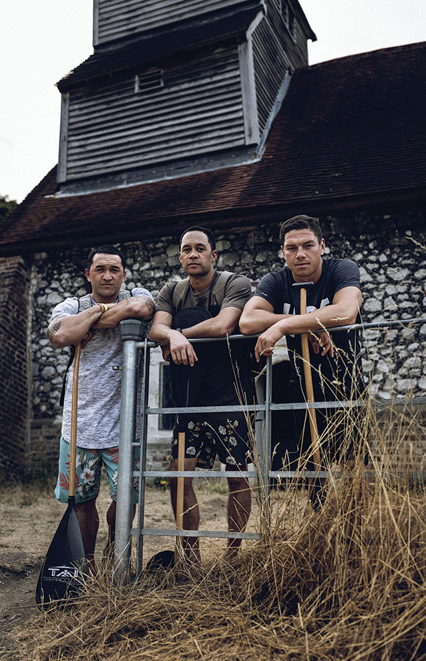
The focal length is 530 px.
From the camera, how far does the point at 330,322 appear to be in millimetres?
2730

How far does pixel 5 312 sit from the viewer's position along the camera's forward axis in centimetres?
849

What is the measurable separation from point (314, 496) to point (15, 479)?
674 centimetres

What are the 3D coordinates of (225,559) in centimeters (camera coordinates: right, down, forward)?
(6, 110, 255)

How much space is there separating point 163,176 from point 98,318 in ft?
22.4

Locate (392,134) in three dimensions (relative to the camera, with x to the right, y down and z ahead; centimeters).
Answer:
(269, -293, 796)

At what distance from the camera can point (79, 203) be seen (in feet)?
31.9

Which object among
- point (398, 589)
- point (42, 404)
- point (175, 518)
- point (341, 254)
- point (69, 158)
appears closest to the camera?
point (398, 589)

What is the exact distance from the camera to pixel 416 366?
6727mm

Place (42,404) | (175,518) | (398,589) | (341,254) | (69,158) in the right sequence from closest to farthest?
1. (398,589)
2. (175,518)
3. (341,254)
4. (42,404)
5. (69,158)

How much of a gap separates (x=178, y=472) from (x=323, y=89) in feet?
30.3

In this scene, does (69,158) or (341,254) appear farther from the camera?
(69,158)

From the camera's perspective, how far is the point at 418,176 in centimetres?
685

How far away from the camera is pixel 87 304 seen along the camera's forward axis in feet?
11.5

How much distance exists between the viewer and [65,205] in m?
9.88

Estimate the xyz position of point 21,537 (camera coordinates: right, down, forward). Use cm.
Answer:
(-176, 190, 490)

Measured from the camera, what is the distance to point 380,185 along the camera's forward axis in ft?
22.8

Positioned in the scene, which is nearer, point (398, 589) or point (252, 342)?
point (398, 589)

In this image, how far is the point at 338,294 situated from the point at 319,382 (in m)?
0.50

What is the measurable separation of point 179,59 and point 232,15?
1.39 meters

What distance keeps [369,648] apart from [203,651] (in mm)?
610

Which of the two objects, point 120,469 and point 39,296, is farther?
point 39,296

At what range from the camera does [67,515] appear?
112 inches
